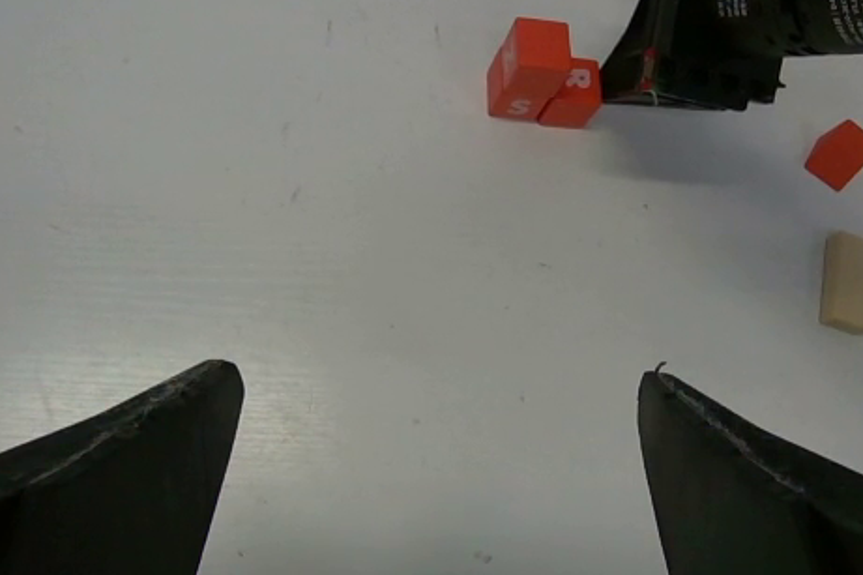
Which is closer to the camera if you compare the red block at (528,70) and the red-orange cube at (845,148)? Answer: red block
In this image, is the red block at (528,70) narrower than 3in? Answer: yes
